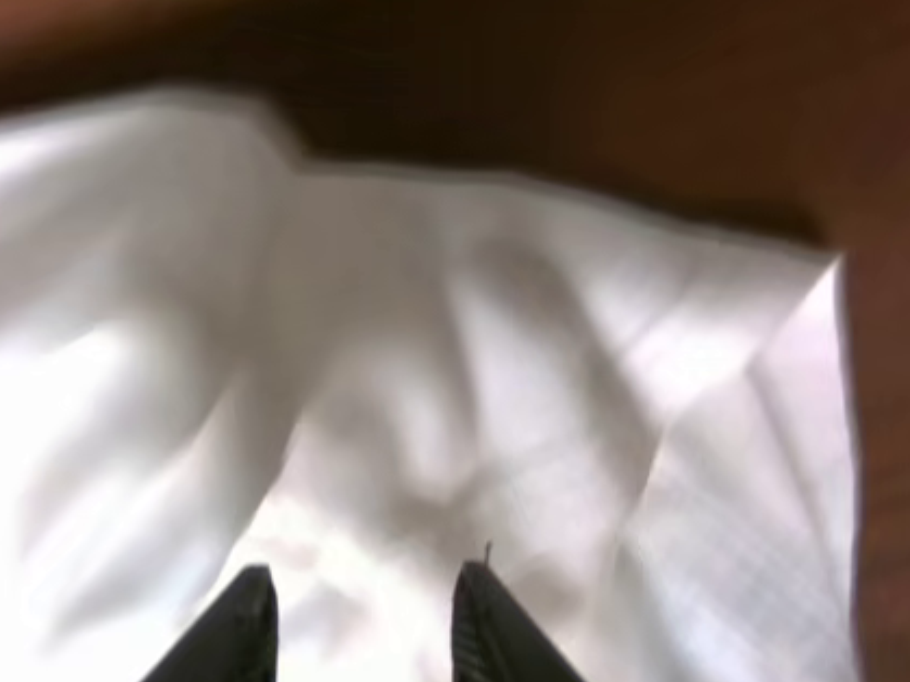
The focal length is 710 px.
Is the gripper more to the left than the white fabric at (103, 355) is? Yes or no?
No.
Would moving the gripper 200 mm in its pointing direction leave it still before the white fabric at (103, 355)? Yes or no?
No.
